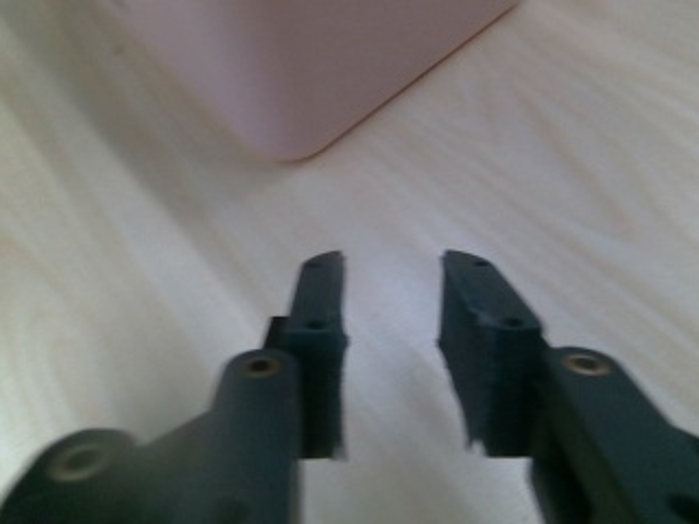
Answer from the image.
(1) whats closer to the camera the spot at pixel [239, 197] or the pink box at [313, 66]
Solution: pink box at [313, 66]
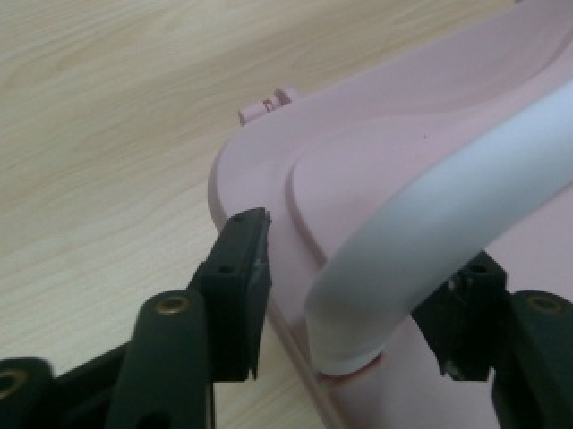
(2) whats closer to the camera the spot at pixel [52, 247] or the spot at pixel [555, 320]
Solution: spot at pixel [555, 320]
